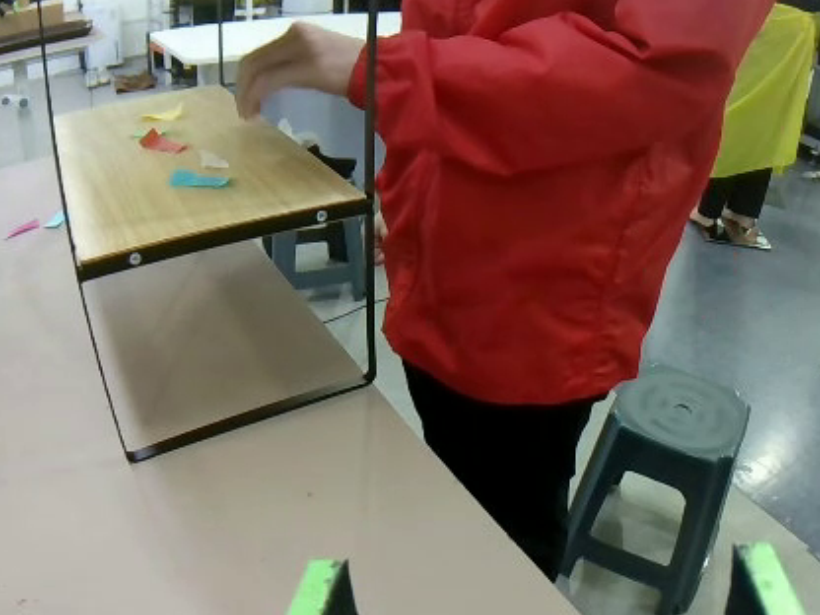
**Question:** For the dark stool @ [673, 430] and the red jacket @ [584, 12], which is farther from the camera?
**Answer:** dark stool

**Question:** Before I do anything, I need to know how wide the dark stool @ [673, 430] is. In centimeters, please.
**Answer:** 26.8

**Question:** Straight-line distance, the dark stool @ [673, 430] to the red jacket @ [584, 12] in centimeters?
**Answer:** 89.8

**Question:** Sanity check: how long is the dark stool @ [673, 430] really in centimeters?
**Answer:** 42.0

